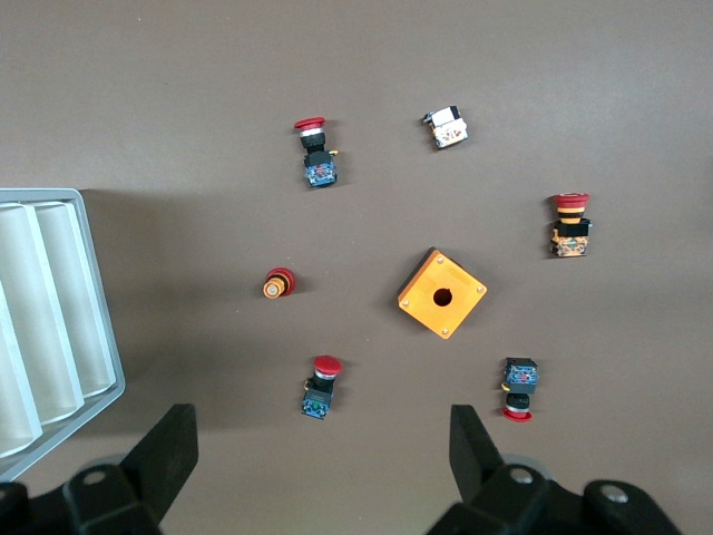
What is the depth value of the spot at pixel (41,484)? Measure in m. 0.643 m
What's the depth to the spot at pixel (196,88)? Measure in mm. 521 mm
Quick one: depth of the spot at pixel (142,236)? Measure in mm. 561 mm
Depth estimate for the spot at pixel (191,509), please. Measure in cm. 64.1 cm
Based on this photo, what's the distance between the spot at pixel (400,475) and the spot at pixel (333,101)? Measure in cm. 51.0 cm
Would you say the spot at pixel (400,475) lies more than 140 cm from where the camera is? nope
